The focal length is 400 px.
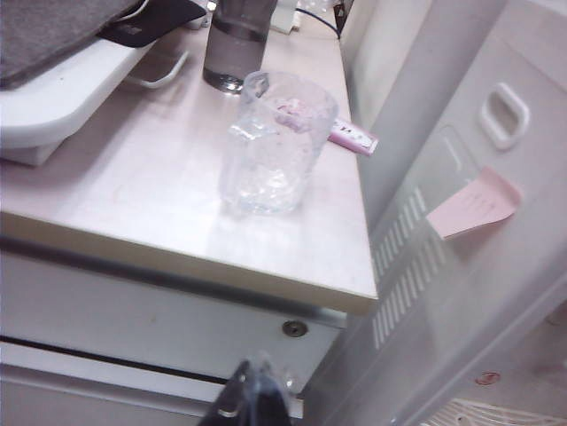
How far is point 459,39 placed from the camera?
0.471 metres

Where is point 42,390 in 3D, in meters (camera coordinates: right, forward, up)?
(-0.253, 0.411, -0.179)

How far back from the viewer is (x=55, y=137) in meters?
0.271

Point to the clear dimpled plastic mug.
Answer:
(273, 146)

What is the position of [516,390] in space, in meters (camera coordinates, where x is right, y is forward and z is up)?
(0.255, 0.457, -0.199)

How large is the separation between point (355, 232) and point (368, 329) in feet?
0.829

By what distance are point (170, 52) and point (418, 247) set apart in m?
0.411

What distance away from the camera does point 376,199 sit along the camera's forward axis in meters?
0.616

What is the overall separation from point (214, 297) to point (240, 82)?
0.287m

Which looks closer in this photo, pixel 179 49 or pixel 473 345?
pixel 473 345

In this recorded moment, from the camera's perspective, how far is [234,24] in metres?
0.459

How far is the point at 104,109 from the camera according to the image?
15.64 inches

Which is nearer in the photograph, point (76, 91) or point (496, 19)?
point (76, 91)

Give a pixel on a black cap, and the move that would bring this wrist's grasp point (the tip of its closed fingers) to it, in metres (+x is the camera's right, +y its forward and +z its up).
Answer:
(152,24), offset (-0.139, 0.338, 0.241)

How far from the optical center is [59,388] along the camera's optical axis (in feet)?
1.338

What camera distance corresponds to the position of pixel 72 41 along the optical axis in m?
0.336

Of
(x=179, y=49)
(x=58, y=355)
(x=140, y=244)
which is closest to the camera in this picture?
(x=140, y=244)

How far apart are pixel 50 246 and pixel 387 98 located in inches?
16.47

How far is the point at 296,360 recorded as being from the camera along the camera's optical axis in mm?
401
